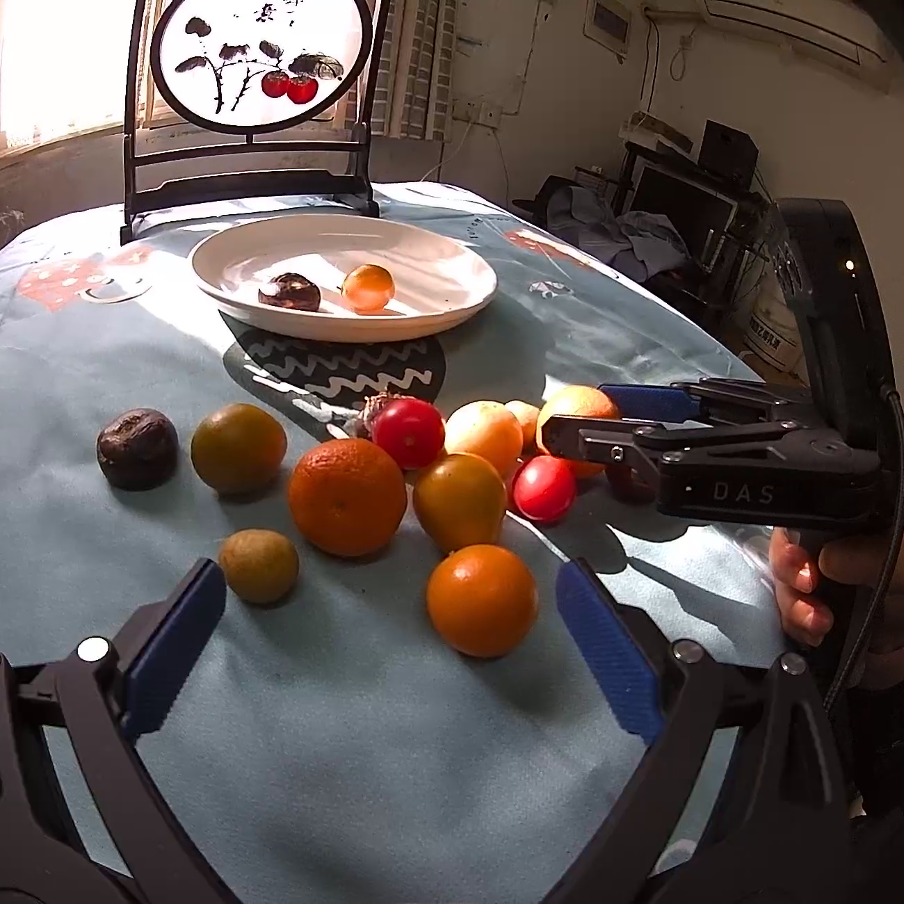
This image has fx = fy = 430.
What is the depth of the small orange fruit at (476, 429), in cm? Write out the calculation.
Real size ≈ 3.7 cm
Opposite edges: (450, 417), (521, 449)
Apparent size = sqrt((521 - 450)^2 + (449 - 417)^2) = 78 px
Depth = focal length * real size / apparent size = 430 * 3.7 / 78 = 20.4 cm
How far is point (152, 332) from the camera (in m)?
0.27
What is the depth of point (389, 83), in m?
0.79
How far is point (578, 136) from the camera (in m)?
1.20
